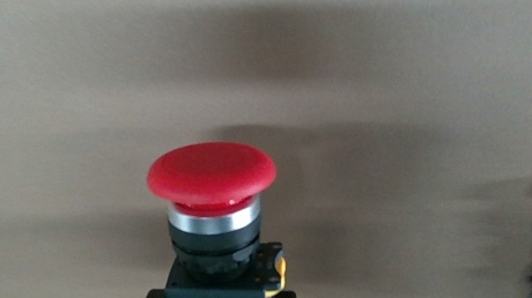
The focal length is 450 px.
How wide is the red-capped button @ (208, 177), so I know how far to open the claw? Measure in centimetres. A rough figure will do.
4 centimetres

